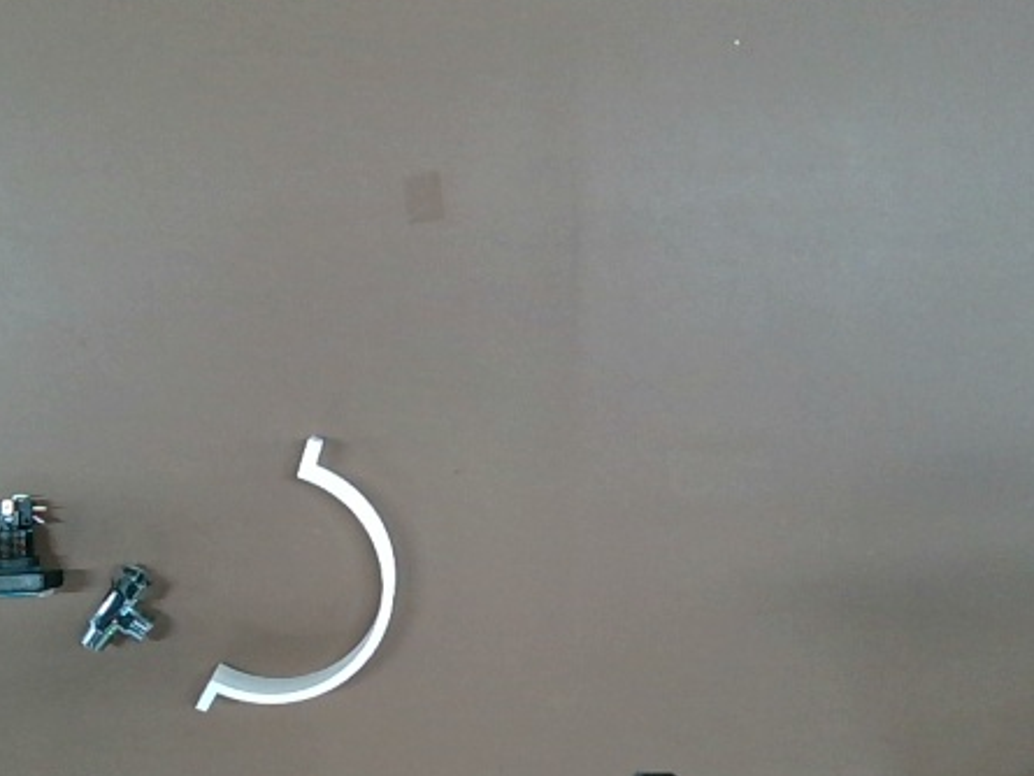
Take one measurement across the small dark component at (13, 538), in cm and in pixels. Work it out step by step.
Real size ≈ 6.4 cm
Edges: (13, 496), (13, 595)
Apparent size = 595 - 496 = 99 px
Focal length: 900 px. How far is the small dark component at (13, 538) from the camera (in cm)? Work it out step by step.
Depth = focal length × real size / apparent size = 900 × 6.4 / 99 = 58.2 cm
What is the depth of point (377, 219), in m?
0.56
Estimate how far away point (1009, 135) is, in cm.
55.6
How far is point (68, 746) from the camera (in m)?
0.61
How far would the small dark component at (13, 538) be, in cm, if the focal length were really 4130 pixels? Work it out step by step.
Depth = focal length × real size / apparent size = 4130 × 6.4 / 99 = 267.0 cm
